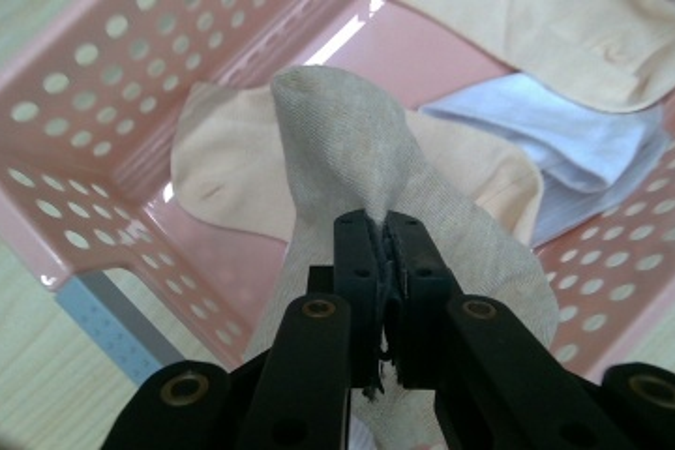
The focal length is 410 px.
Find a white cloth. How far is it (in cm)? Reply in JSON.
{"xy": [593, 149], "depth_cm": 18.3}
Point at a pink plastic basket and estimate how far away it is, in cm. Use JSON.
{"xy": [60, 132], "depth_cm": 16.5}
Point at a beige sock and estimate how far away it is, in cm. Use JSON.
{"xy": [608, 51], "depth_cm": 21.5}
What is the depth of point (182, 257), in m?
0.206
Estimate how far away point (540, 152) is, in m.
0.186
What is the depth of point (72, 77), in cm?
15.0
